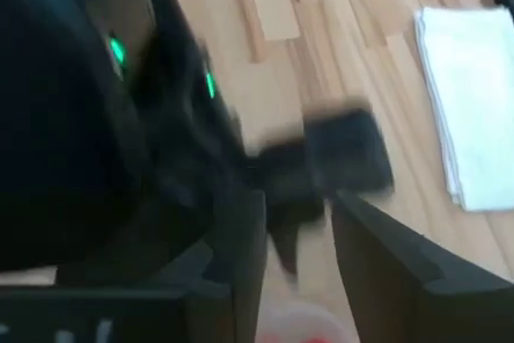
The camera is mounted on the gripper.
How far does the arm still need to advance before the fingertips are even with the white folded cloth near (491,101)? Something like 287 millimeters.
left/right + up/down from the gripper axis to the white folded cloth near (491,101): In the end effector's frame, pointing the fingers straight at the white folded cloth near (491,101) calls for a shift of 226 millimeters to the right and 47 millimeters down.
